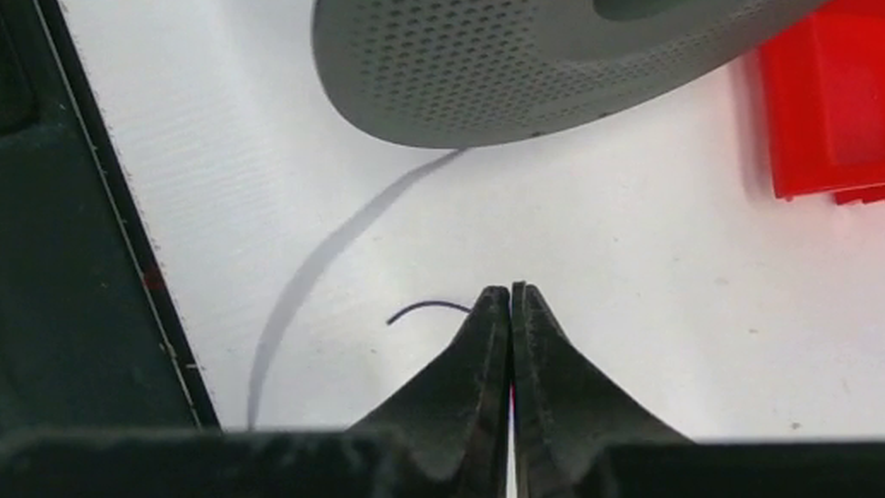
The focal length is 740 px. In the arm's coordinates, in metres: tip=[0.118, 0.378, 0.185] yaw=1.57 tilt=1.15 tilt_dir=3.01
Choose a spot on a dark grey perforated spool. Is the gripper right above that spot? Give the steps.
Dark grey perforated spool: at (517, 14)
Where the gripper would land: (400, 348)
Offset right in the image ≈ 0.005 m
Offset up in the image ≈ 0.069 m
Image right, in the arm's axes = (cos(yaw), sin(yaw)) = (cos(1.57), sin(1.57)) = (0.001, 1.000)
Image up, in the arm's axes = (-sin(yaw), cos(yaw)) = (-1.000, 0.001)
Move = offset right * image right + offset up * image up = 0.005 * (0.001, 1.000) + 0.069 * (-1.000, 0.001) = (-0.069, 0.005) m
New position = tip + move = (0.118, 0.378) + (-0.069, 0.005) = (0.049, 0.383) m
Length of the move = sqrt((-0.069)^2 + 0.005^2) = 0.069 m
Lined up (within 0.02 m)? 0.069 >= 0.02, so no
